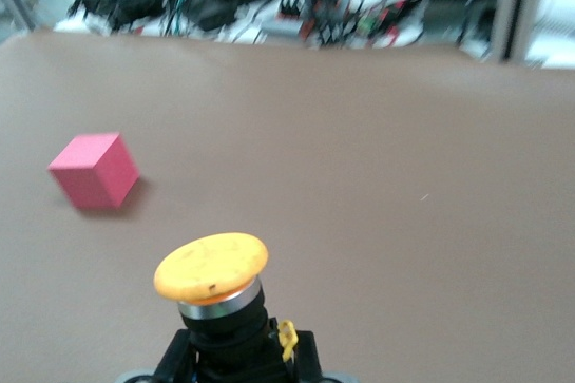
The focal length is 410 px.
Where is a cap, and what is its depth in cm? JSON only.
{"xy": [213, 268], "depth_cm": 12.7}
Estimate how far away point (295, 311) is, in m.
0.314
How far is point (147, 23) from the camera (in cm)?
95.6
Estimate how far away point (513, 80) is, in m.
0.489
